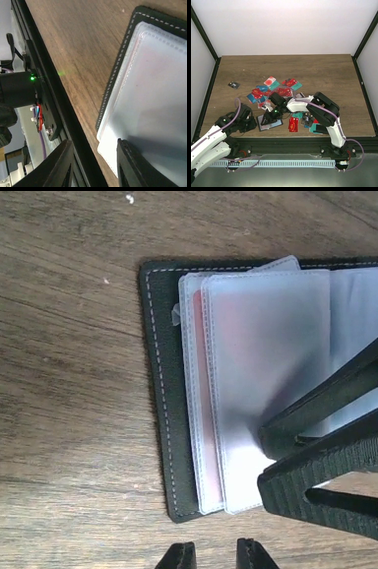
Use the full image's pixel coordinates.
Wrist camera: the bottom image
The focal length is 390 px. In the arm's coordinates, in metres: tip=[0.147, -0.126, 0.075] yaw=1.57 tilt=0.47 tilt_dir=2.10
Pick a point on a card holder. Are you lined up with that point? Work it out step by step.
Card holder: pixel (156, 381)
Going straight down, the gripper lands at: (147, 477)
Offset right in the picture ≈ 0.005 m
Offset up in the picture ≈ 0.040 m
Picture right, in the arm's axes = (cos(yaw), sin(yaw)) = (cos(1.57), sin(1.57)) = (0.001, 1.000)
Picture up, in the arm's axes = (-sin(yaw), cos(yaw)) = (-1.000, 0.001)
Move = offset right × picture right + offset up × picture up = 0.005 × (0.001, 1.000) + 0.040 × (-1.000, 0.001) = (-0.040, 0.005) m
Goal = tip + move = (0.147, -0.126) + (-0.040, 0.005) = (0.107, -0.121) m
Distance to move = √((-0.040)² + 0.005²) = 0.040 m
Lined up (within 0.02 m)? 0.040 ≥ 0.02, so no
